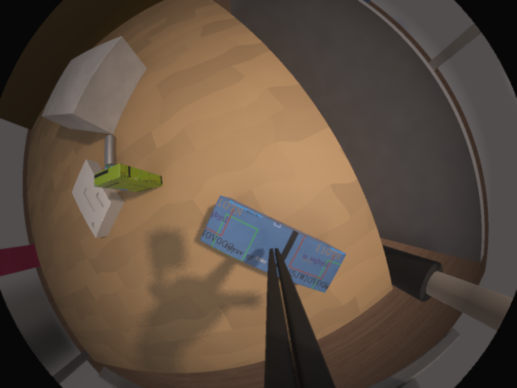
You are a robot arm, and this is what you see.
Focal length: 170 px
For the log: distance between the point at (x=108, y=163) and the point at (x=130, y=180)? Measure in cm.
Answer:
11.4
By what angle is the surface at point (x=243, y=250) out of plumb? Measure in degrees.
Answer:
90
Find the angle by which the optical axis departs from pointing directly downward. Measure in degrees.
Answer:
3
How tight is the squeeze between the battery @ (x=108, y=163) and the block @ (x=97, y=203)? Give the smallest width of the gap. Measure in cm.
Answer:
0.6
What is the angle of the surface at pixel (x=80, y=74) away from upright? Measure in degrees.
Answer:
90
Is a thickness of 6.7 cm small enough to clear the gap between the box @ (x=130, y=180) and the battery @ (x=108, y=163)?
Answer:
no
